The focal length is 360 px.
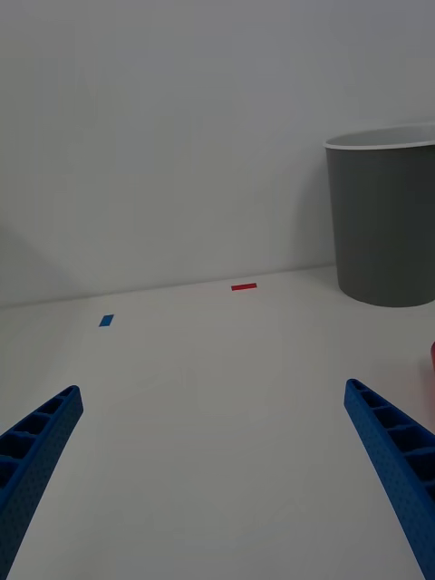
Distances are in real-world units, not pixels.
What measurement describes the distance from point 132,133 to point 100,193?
11.3cm

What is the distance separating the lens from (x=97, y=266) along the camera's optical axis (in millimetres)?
663

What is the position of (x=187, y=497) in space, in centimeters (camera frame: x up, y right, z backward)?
(-17.2, -2.4, -29.6)

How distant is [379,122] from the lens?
0.562 metres

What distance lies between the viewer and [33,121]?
0.540 meters

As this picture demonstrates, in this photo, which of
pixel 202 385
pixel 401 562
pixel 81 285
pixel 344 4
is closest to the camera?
pixel 401 562

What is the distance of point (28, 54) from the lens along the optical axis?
0.499 m

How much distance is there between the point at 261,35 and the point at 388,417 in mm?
558

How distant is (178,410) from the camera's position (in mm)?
388

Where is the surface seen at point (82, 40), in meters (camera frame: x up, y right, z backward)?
(0.352, -0.186, -0.493)

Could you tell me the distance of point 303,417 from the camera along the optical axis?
1.182 feet

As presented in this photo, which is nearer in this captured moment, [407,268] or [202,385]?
[202,385]

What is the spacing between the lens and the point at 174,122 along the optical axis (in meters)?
0.549

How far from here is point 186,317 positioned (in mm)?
576

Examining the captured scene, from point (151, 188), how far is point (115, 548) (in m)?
0.496

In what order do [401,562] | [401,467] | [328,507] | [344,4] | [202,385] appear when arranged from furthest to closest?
1. [344,4]
2. [202,385]
3. [328,507]
4. [401,562]
5. [401,467]

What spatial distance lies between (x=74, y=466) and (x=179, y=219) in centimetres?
41.8

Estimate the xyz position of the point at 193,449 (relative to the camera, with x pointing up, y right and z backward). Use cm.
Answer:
(-15.0, -2.2, -33.9)

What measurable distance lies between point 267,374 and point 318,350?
0.264 feet

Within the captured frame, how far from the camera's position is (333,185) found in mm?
506

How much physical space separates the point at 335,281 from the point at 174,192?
319mm

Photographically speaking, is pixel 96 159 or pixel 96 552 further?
pixel 96 159
